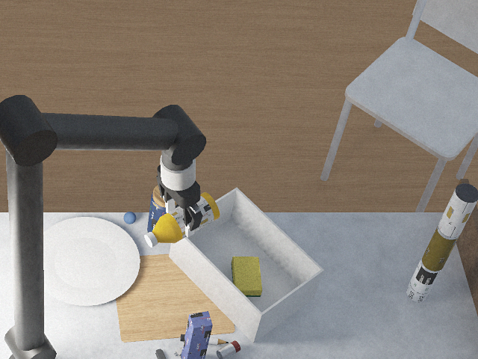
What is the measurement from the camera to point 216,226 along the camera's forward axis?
2546 millimetres

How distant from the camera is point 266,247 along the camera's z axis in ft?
8.231

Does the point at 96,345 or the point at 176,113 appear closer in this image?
the point at 176,113

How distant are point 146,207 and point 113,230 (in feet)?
3.840

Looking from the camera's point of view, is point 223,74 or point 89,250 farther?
point 223,74

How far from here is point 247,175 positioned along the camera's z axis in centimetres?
382.2

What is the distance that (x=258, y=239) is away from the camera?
2.519 metres

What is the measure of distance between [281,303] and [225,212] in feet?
1.050

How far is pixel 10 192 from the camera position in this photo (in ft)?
5.661

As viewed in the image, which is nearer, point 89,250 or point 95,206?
point 89,250

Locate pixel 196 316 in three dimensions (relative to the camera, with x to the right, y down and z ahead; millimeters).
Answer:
(-89, 288, 2174)

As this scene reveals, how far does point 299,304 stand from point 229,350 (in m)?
0.212

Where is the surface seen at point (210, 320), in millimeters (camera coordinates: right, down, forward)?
(-60, 296, 2173)

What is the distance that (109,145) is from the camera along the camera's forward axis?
1.760m

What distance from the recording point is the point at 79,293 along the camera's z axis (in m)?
2.368

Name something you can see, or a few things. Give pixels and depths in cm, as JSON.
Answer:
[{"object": "plate", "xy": [88, 261], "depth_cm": 243.5}]

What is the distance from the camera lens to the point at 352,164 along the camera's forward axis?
3.933 metres

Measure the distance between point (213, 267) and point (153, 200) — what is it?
0.221 m
